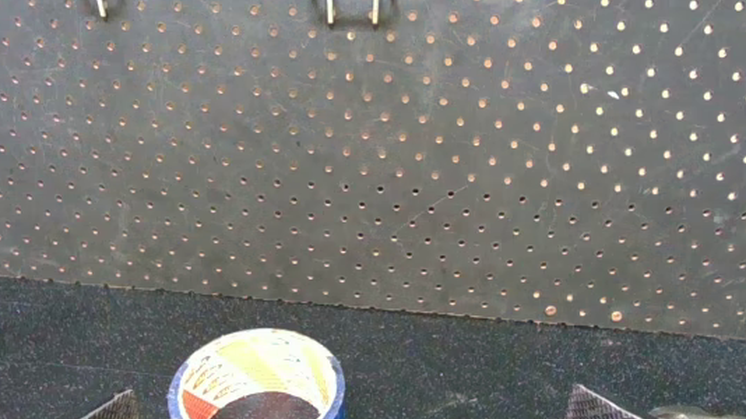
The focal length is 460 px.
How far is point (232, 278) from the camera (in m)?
0.38
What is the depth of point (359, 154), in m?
0.32
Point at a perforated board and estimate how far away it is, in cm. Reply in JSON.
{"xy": [503, 158], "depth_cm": 31.4}
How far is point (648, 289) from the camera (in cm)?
34.6
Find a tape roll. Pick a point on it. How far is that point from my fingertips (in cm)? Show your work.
Where the fingertips would meet: pixel (355, 395), depth ≈ 9.9 cm
Tape roll: pixel (264, 375), depth ≈ 28.2 cm
Ahead = object depth - fingertip depth = 28.2 - 9.9 = 18.3 cm
Right of the fingertips ≈ -5.5 cm
Down from the fingertips ≈ 4.4 cm
Distance = sqrt(ahead^2 + right^2 + down^2) = sqrt(18.3^2 + (-5.5)^2 + 4.4^2) = 19.6 cm
